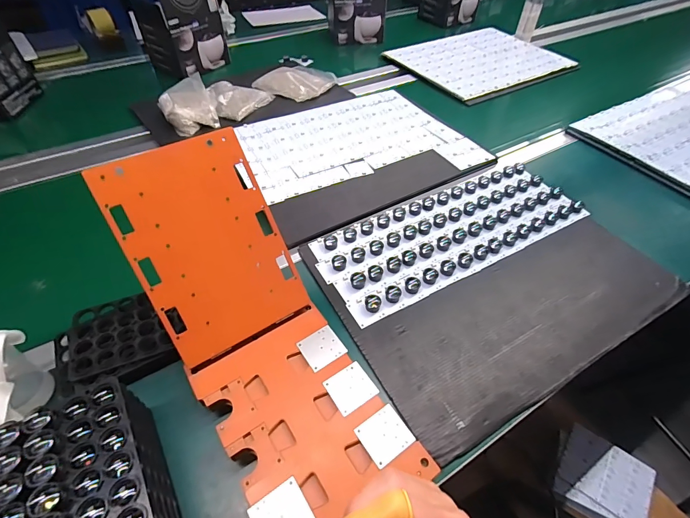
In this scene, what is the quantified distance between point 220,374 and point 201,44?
3.121 ft

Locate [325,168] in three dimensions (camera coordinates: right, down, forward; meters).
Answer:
(-0.039, -0.177, 0.704)

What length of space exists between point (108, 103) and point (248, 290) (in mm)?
996

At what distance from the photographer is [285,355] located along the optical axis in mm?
426

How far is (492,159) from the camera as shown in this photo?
0.734m

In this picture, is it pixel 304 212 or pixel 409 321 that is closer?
pixel 409 321

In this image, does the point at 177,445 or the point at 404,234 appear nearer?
the point at 177,445

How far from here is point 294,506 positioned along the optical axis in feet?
1.078

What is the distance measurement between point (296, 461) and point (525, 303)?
1.227 ft

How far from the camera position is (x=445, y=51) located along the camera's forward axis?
3.641ft

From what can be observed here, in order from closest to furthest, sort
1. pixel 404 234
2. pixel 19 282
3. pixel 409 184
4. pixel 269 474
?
pixel 269 474 < pixel 404 234 < pixel 409 184 < pixel 19 282

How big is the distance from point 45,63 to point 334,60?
84.1 centimetres

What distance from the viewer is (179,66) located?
0.976 m

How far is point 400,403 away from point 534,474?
64.3 centimetres

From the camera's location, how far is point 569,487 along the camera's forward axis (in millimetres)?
787

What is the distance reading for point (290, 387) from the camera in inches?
15.82

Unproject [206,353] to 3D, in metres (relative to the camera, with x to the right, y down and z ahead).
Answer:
(-0.157, 0.107, 0.407)

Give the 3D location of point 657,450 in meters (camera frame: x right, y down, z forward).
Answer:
(0.864, 0.529, 0.990)

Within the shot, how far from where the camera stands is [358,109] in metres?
0.855

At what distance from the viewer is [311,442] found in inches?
14.37

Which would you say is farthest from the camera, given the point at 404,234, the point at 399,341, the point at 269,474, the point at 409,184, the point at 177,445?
the point at 409,184

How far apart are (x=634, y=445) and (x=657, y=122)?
2.859ft

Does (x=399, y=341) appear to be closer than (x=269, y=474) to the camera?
No
